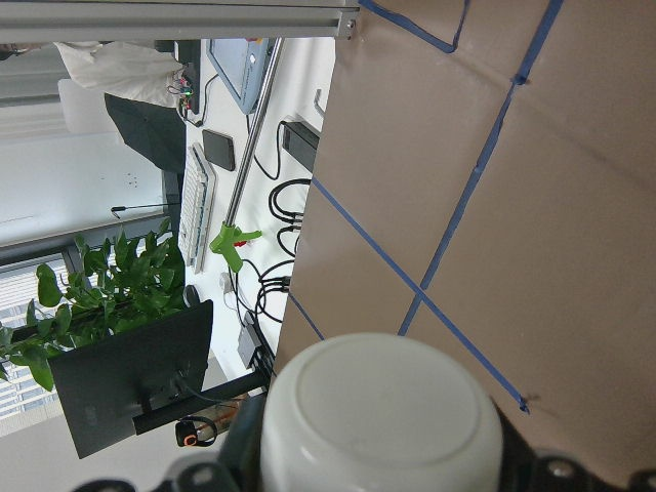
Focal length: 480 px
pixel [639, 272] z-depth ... 13.5 inches
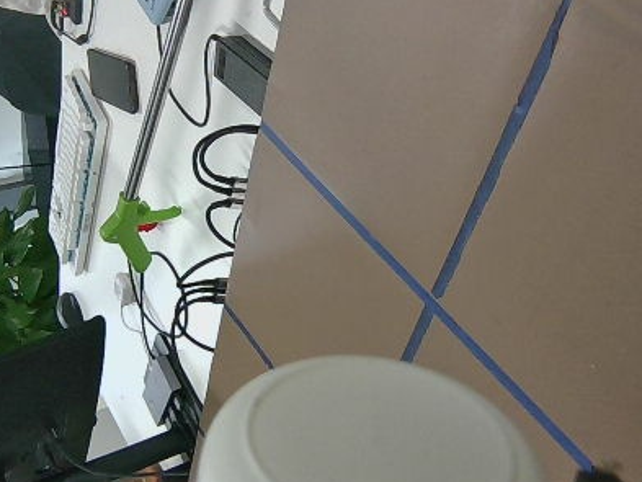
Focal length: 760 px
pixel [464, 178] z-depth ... 19.8 inches
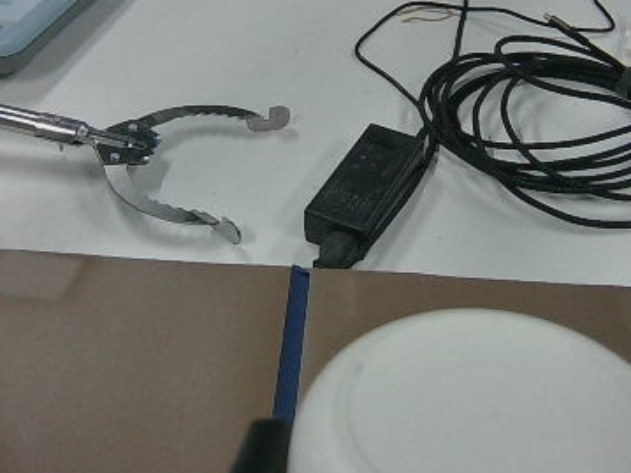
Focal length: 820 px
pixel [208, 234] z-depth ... 22.4 inches
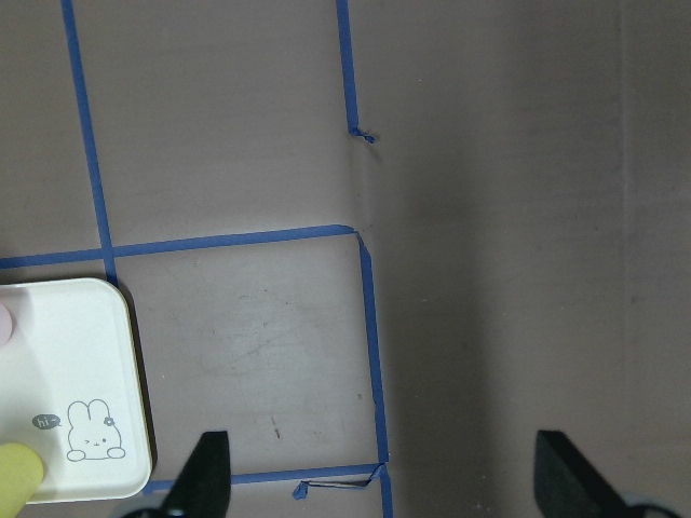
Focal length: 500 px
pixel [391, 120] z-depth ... 17.6 inches
